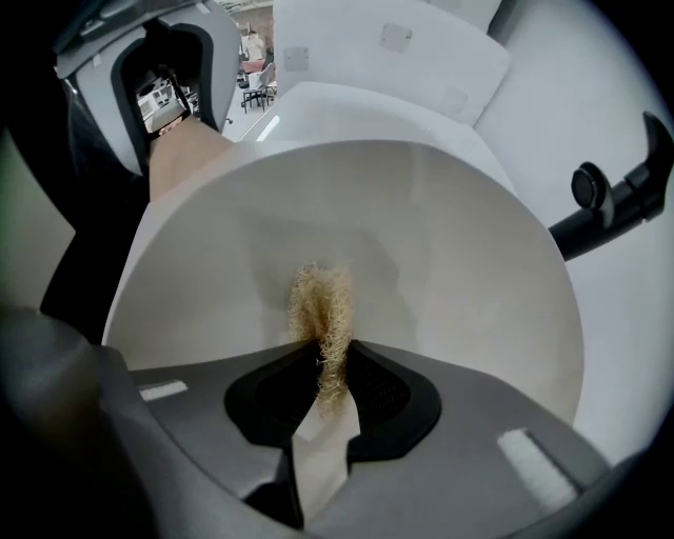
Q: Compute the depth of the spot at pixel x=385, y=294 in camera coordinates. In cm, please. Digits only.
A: 12.7
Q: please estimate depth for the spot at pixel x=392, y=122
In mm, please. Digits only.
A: 195
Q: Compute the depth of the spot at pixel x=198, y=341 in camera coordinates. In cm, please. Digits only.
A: 10.9
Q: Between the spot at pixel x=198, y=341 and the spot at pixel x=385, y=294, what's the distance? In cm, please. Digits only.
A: 17.3
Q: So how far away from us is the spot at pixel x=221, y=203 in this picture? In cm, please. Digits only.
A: 13.3
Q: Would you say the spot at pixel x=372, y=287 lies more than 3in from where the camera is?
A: yes
